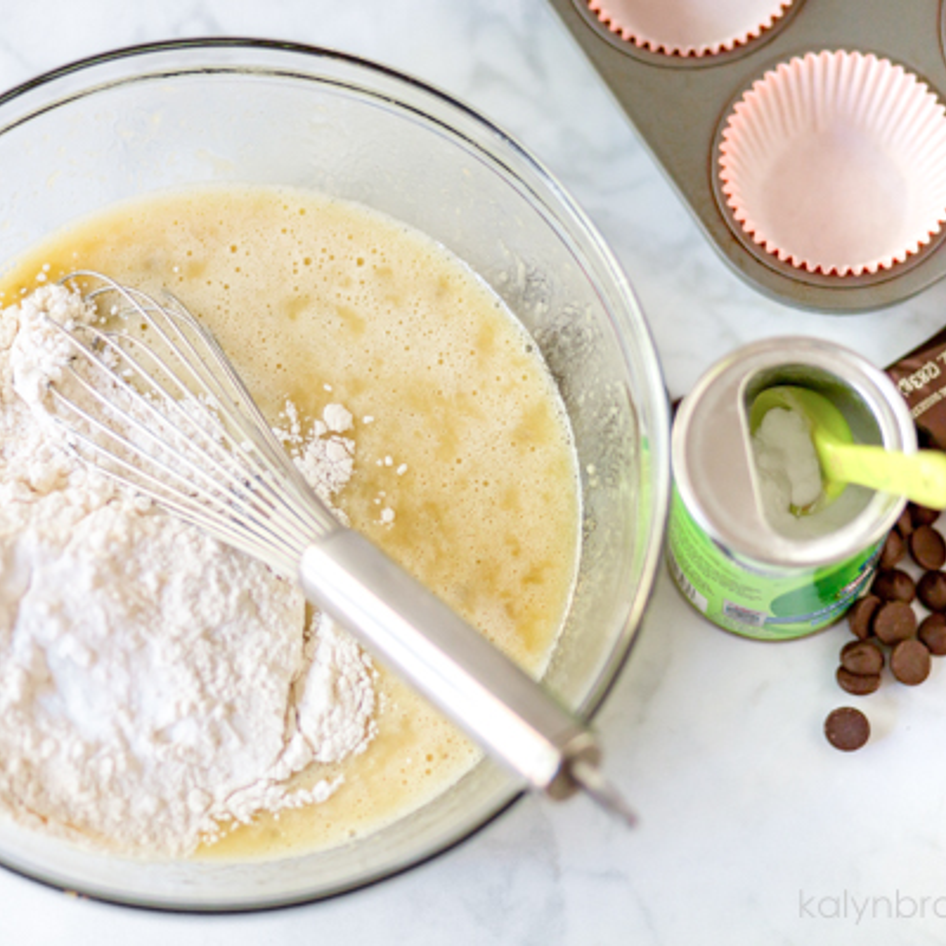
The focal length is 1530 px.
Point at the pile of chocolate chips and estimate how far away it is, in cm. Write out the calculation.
Location: (902, 620)
Endpoints: (843, 750), (937, 512)
Size in the image = √((937 − 843)² + (750 − 512)²) = 256 px
Physical size ≈ 7.4 cm
Depth = focal length × physical size / size in the image = 1530 × 7.4 / 256 = 44.2 cm
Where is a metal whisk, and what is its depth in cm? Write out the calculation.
Location: (292, 528)
Endpoints: (50, 320), (632, 821)
Size in the image = √((632 − 50)² + (821 − 320)²) = 768 px
Physical size ≈ 20.5 cm
Depth = focal length × physical size / size in the image = 1530 × 20.5 / 768 = 40.8 cm
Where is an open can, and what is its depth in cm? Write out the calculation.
Location: (734, 507)
Endpoints: (748, 635), (807, 339)
Size in the image = √((807 − 748)² + (635 − 339)²) = 302 px
Physical size ≈ 7.5 cm
Depth = focal length × physical size / size in the image = 1530 × 7.5 / 302 = 38.0 cm
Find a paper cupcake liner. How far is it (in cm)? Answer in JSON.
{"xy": [840, 164], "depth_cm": 46.3}
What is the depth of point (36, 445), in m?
0.418
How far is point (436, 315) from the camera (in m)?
0.453
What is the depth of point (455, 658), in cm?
35.4
